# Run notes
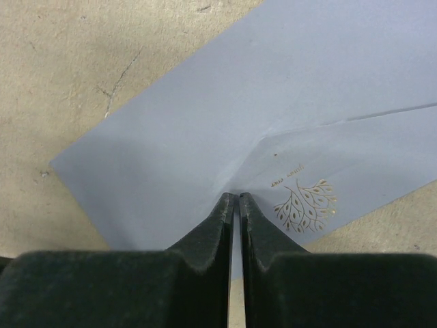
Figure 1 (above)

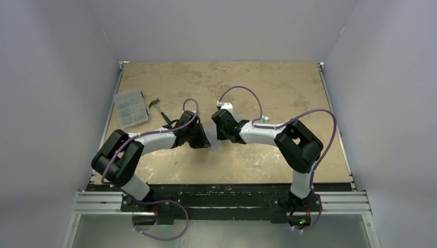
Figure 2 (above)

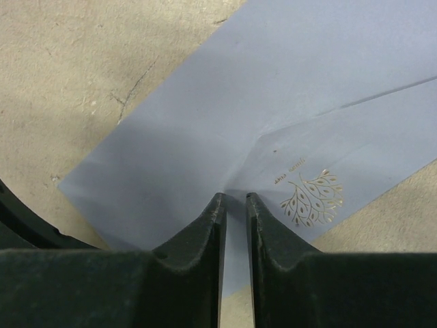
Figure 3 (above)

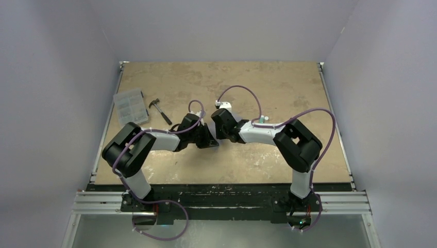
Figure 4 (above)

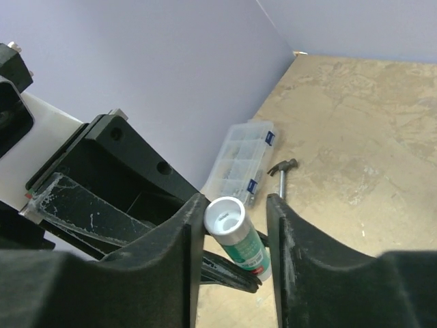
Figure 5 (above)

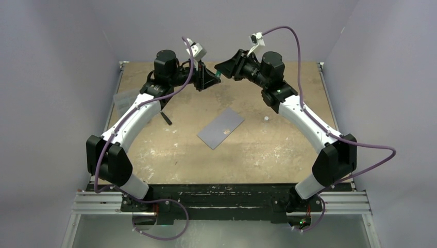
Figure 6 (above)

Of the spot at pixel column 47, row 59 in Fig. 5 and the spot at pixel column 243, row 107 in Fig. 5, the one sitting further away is the spot at pixel column 243, row 107 in Fig. 5.
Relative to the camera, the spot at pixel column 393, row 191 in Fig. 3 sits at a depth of 5.4 inches.
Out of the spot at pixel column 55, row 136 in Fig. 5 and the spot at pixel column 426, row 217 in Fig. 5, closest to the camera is the spot at pixel column 55, row 136 in Fig. 5.
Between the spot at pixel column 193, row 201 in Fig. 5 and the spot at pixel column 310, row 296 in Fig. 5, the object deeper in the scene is the spot at pixel column 193, row 201 in Fig. 5.
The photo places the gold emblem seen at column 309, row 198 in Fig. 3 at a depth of 5.7 inches.
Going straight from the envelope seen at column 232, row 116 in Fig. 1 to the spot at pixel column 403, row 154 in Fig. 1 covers 3.3 inches.
